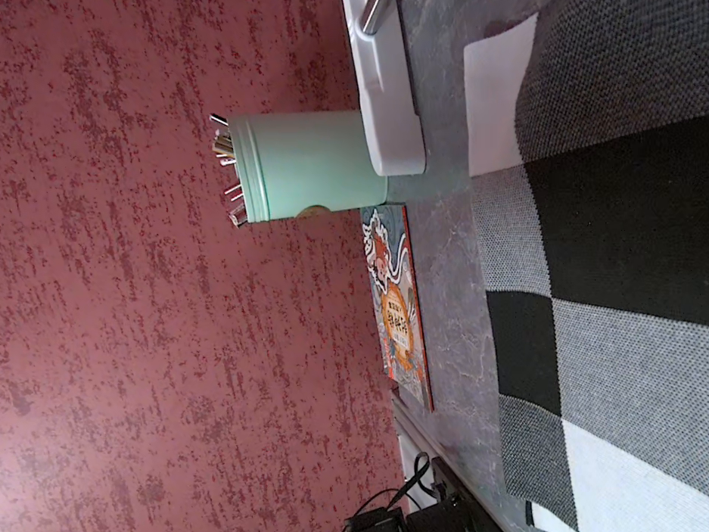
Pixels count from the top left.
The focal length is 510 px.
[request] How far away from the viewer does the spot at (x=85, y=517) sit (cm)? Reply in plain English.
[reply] The camera is separated from the spot at (x=85, y=517) by 76.0 centimeters.
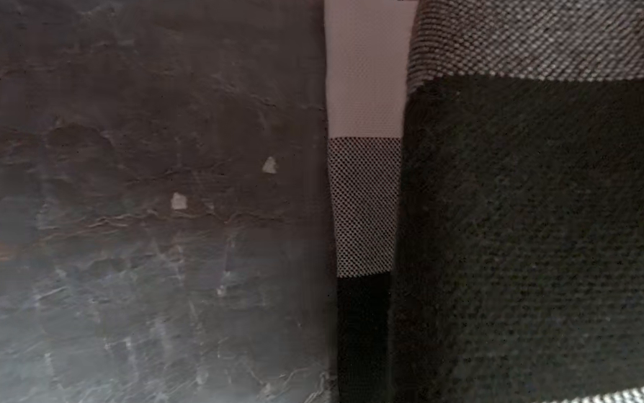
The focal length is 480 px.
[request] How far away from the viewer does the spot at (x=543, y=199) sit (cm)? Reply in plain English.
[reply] The camera is separated from the spot at (x=543, y=199) by 9.7 centimeters.
